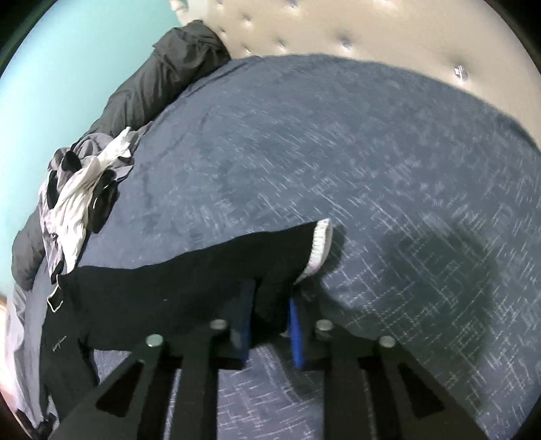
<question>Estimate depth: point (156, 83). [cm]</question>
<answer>about 50.9 cm</answer>
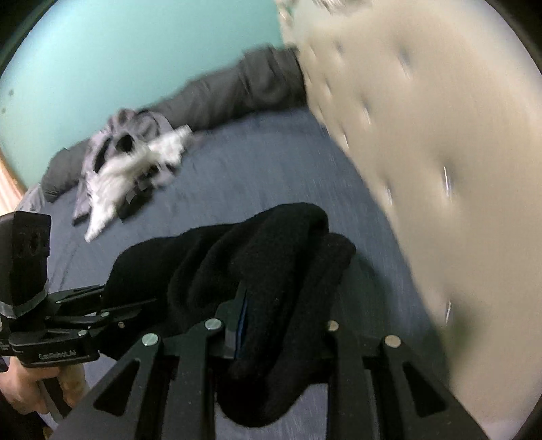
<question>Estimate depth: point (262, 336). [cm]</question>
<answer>about 7.8 cm</answer>
